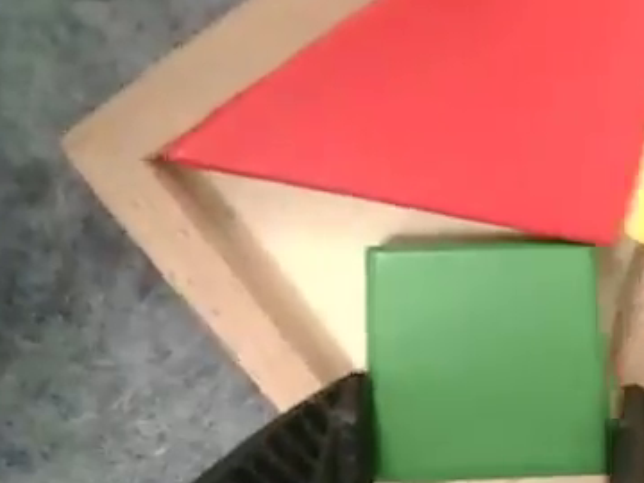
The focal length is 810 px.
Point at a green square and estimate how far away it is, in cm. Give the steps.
Pixel: (483, 330)
Edge pixels: (369, 366), (604, 354)
Size in the image = sqrt((604 - 369)^2 + (366 - 354)^2) = 235 px
Physical size ≈ 3.4 cm
Depth = focal length * physical size / size in the image = 810 * 3.4 / 235 = 11.7 cm
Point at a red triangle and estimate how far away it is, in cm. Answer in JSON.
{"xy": [483, 95], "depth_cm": 11.6}
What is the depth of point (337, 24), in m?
0.114
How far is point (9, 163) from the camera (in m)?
0.128
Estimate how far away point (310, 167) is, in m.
0.119
